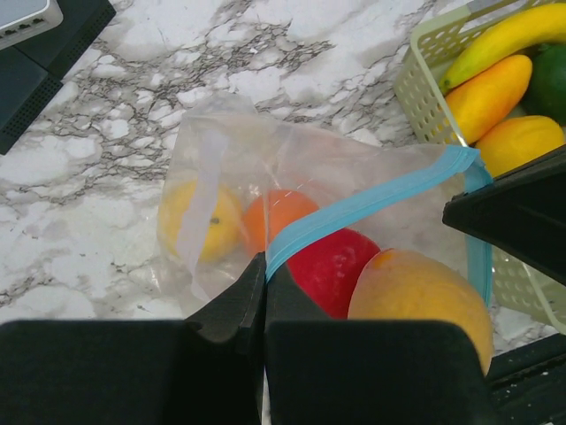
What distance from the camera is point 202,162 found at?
1.155 feet

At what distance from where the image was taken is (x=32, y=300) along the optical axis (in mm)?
355

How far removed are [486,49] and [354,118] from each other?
13.8 cm

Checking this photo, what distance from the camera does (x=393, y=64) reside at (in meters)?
0.389

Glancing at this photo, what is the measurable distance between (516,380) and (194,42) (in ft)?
1.652

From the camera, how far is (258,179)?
344 mm

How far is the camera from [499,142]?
0.327 metres

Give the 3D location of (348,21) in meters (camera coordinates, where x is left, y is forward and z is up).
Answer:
(-0.071, 0.394, 0.224)

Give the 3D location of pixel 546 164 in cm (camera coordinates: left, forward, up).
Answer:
(-10.8, 14.1, 2.2)

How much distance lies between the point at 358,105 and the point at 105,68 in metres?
0.284

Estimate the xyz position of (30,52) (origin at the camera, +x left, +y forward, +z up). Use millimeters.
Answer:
(265, 356, 170)

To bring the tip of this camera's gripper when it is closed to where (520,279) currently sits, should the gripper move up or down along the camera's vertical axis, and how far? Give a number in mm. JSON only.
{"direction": "down", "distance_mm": 37}

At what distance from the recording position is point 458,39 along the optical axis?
0.348 meters

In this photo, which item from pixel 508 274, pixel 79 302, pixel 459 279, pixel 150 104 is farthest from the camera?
pixel 150 104

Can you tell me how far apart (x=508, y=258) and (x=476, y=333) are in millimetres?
185

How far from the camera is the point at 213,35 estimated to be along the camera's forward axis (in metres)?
0.389

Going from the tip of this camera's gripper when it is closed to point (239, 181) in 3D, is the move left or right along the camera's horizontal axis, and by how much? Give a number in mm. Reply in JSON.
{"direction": "left", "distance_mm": 40}

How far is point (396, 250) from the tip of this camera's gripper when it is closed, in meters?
0.086

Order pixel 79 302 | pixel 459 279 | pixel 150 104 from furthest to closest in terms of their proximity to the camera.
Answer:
pixel 150 104, pixel 79 302, pixel 459 279

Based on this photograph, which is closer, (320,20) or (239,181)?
(239,181)

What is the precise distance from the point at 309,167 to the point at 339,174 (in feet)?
0.097

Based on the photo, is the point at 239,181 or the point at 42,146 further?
the point at 42,146

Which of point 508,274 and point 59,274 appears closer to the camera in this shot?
point 508,274

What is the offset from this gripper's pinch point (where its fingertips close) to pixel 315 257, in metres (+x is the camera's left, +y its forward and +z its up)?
(-0.025, 0.070, -0.006)

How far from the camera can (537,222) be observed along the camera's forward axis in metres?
0.150

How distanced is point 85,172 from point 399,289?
34.6 cm

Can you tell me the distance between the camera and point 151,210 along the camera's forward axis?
0.367 meters
